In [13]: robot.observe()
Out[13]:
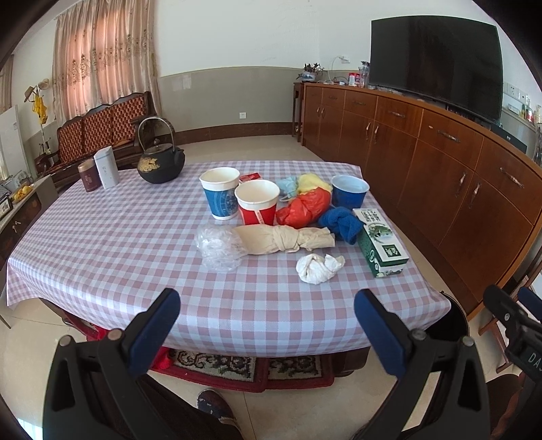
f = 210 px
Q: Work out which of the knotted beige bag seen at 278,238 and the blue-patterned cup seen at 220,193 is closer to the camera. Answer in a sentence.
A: The knotted beige bag is closer.
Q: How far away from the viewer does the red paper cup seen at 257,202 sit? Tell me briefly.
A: Roughly 0.292 metres.
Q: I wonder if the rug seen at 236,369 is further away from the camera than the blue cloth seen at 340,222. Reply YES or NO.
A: YES
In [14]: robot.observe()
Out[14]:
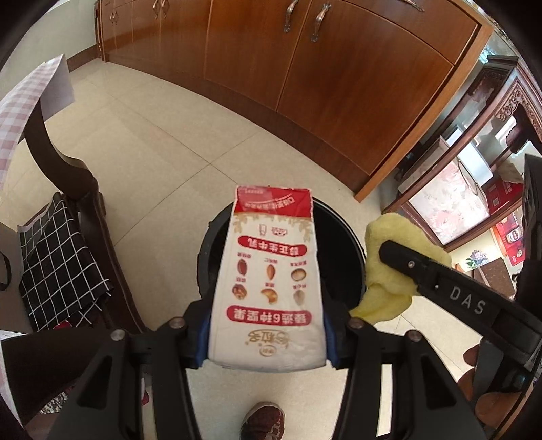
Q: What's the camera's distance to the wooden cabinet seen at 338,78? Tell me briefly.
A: Looks like 0.416 metres.
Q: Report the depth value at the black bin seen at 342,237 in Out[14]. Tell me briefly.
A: 0.316 metres, roughly.
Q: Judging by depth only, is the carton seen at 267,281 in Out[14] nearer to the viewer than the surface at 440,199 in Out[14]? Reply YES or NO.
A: YES
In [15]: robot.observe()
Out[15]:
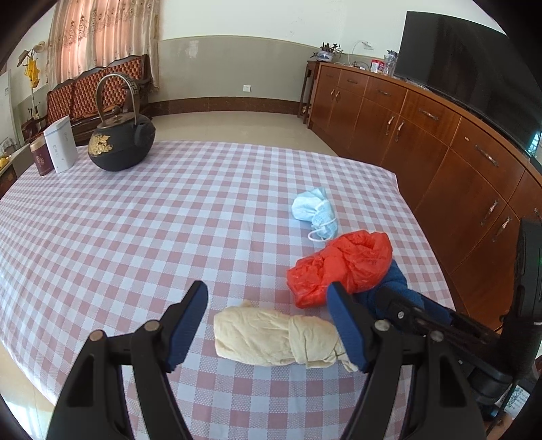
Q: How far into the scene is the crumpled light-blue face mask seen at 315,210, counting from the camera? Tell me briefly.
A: About 0.240 metres from the camera.
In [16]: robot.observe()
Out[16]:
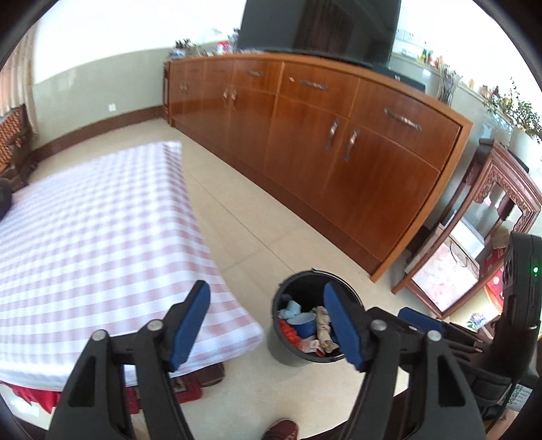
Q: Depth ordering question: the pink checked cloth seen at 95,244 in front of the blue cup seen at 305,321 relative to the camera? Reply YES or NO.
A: YES
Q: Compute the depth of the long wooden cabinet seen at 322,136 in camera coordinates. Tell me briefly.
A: About 0.758 metres.
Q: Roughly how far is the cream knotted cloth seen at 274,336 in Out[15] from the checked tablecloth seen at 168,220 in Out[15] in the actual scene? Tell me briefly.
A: Just about 0.192 metres.
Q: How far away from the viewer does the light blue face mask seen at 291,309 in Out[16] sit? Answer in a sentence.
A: It's about 0.568 metres away.
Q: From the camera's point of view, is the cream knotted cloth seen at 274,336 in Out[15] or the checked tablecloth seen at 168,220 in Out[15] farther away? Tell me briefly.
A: Looks like the checked tablecloth.
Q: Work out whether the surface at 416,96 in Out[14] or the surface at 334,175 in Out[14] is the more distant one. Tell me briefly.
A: The surface at 334,175 in Out[14], I'd say.
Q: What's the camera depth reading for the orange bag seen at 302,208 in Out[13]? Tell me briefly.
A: About 0.331 metres.
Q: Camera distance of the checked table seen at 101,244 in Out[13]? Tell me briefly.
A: Close to 0.332 metres.
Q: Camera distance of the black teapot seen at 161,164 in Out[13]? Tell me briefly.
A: Looks like 0.484 metres.
